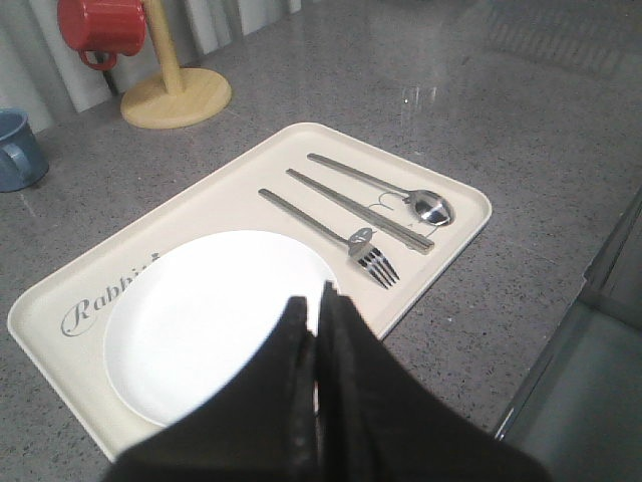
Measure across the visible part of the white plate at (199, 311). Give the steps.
True size: about 18.1 cm
Edges: (108, 378), (308, 248)
Size in pixels = sqrt((308 - 108)^2 + (378 - 248)^2) = 239 px
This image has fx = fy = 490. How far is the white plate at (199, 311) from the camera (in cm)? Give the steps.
Depth = focal length * true size / size in pixels = 490 * 18.1 / 239 = 37.1 cm
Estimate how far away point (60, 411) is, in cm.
35.4
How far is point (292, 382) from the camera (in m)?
0.079
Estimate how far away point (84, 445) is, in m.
0.334
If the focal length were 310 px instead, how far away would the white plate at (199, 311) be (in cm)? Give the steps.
Depth = focal length * true size / size in pixels = 310 * 18.1 / 239 = 23.5 cm
